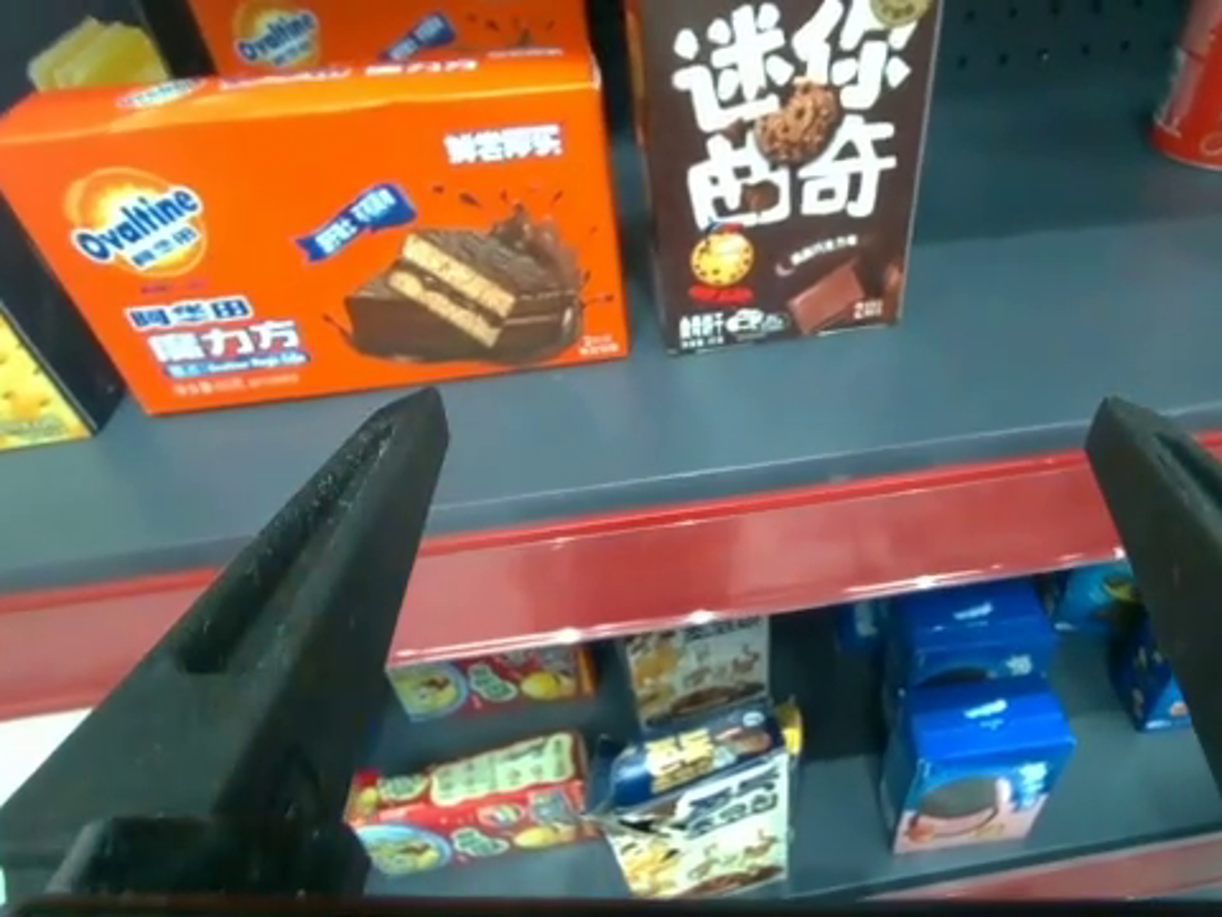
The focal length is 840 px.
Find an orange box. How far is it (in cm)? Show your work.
Location: (327, 230)
Edge pixels: (46, 260), (611, 199)
Size in the image = sqrt((611 - 46)^2 + (260 - 199)^2) = 568 px
Real size ≈ 18.5 cm
Depth = focal length * real size / size in the image = 840 * 18.5 / 568 = 27.4 cm
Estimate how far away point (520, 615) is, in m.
0.276
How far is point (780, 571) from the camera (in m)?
0.280
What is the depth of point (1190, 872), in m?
0.667
